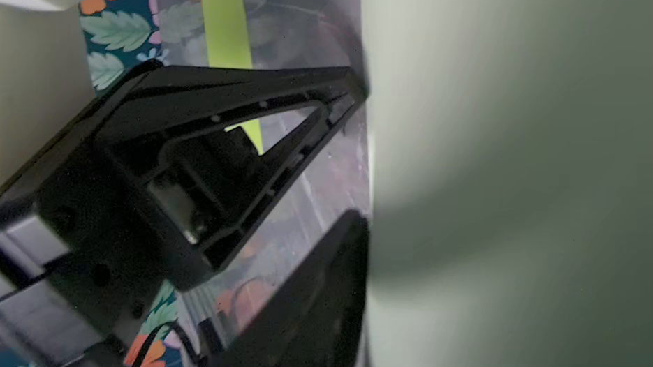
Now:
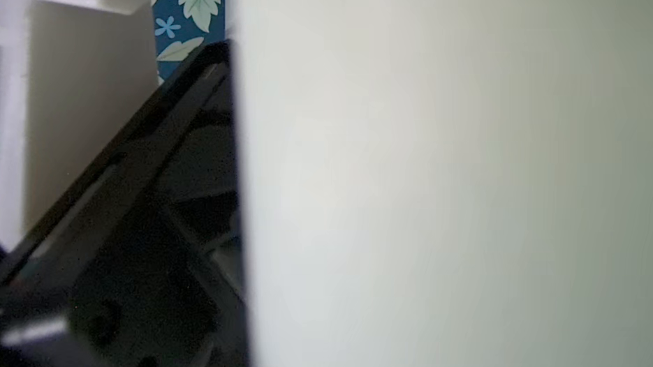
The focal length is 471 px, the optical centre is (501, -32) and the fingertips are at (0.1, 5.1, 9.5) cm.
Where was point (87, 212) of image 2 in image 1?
[42, 162]
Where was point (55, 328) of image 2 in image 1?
[28, 222]
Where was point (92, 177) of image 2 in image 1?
[45, 150]
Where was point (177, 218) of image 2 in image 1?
[115, 157]
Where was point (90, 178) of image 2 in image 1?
[44, 151]
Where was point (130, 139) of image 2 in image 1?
[75, 123]
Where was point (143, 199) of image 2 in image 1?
[87, 142]
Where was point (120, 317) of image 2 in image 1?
[76, 220]
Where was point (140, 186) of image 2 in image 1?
[84, 136]
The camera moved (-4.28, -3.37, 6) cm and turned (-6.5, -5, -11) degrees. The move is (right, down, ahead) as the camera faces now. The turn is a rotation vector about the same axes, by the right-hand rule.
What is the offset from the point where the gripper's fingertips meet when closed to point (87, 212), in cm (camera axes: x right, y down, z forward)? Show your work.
Same point in image 1: (42, 162)
Lens distortion: small
Without the rotation = (42, 162) rotated by (6.5, 5, 11) degrees = (107, 14)
Disparity in y = 14 - 212 = -198 px
Pixels from centre = 14 - (-32) = 46 px
Depth = (focal length * move down - pixels from centre * move ahead) / disparity = (471 * (-3.37) - 46 * 6) / (-198) = (-1587.27 - 276) / (-198) = -1863.27 / (-198) = 9.4 cm
Right of the camera: about -8.4 cm
Down from the camera: about 4.6 cm
From the fingertips = (right, down, depth) - fingertips = (-8.4, 4.6, 9.4) - (0.1, 5.1, 9.5) = (-8.5, -0.5, -0.1) cm
Between the fingers? no
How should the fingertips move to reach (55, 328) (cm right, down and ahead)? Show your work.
Same point in image 1: (28, 222)
Lens distortion: small
Without the rotation = (28, 222) rotated by (6.5, 5, 11) degrees = (91, 62)
Disparity in y = 62 - 328 = -266 px
Pixels from centre = 62 - (-32) = 94 px
Depth = (focal length * move down - pixels from centre * move ahead) / disparity = (471 * (-3.37) - 94 * 6) / (-266) = (-1587.27 - 564) / (-266) = -2151.27 / (-266) = 8.1 cm
Right of the camera: about -7.7 cm
Down from the camera: about 5.8 cm
From the fingertips = (right, down, depth) - fingertips = (-7.7, 5.8, 8.1) - (0.1, 5.1, 9.5) = (-7.8, 0.7, -1.4) cm
Between the fingers? no
